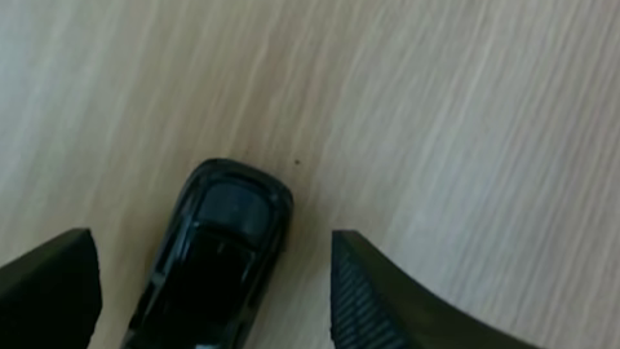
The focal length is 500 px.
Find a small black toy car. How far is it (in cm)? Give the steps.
Pixel: (221, 246)
Opposite edges: (149, 275), (254, 316)
Apparent span = sqrt((254 - 149)^2 + (316 - 275)^2) = 113 px
True span ≈ 2.6 cm
Depth = focal length * true span / apparent span = 500 * 2.6 / 113 = 11.5 cm
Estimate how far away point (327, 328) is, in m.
0.136
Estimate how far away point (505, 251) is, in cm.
13.7
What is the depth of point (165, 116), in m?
0.132
